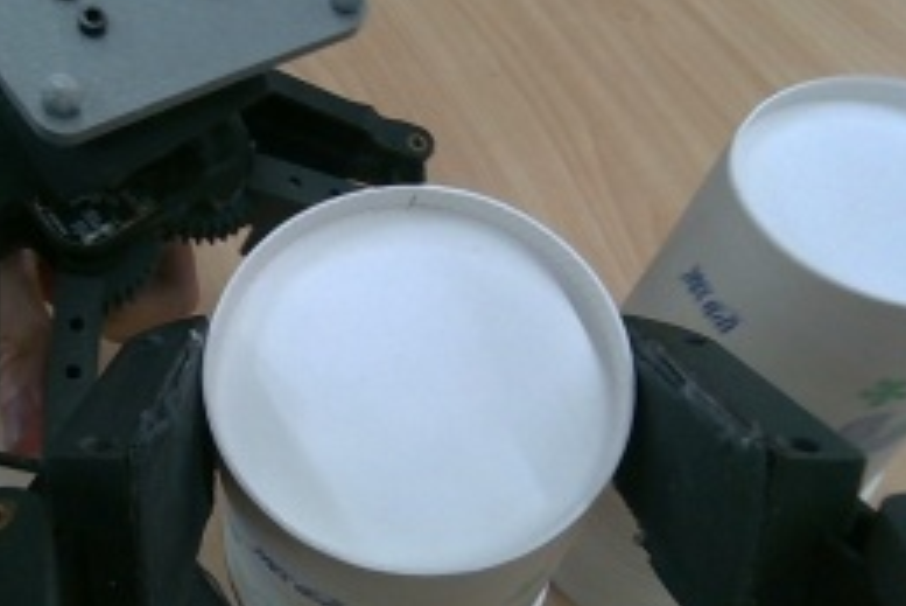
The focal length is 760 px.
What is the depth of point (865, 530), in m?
0.069
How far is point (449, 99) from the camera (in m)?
0.402
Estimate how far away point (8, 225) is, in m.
0.162
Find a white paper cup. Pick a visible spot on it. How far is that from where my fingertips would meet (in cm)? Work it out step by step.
Where the fingertips would meet: at (404, 372), depth ≈ 11.2 cm
White paper cup: at (421, 373), depth ≈ 9.1 cm
Ahead = object depth - fingertip depth = 9.1 - 11.2 = -2.1 cm
Right of the fingertips ≈ 0.0 cm
Down from the fingertips ≈ -0.1 cm
Straight-line distance = √(ahead² + right² + down²) = √((-2.1)² + 0.0² + (-0.1)²) = 2.1 cm
